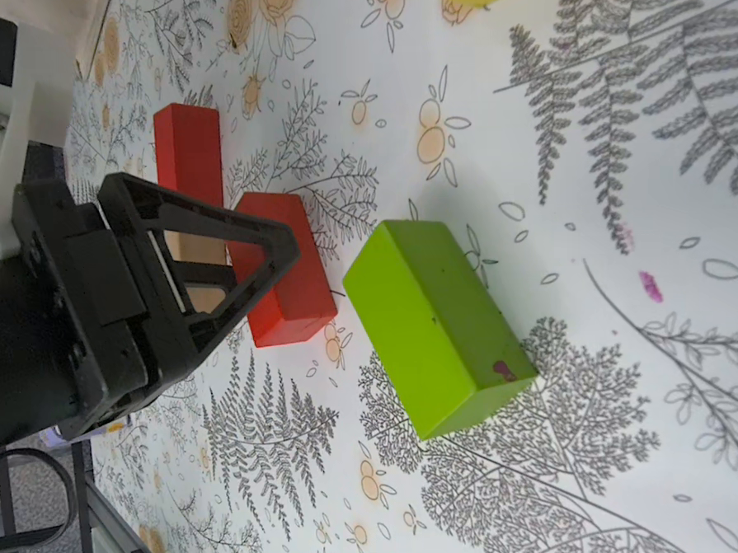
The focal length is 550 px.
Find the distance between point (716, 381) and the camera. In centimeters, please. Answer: approximately 13.7 cm
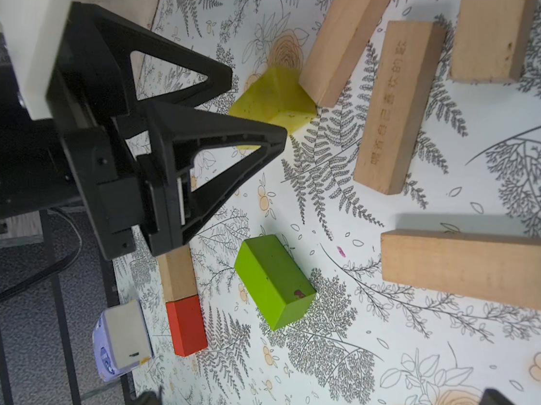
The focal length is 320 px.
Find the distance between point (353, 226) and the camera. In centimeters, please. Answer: approximately 20.2 cm
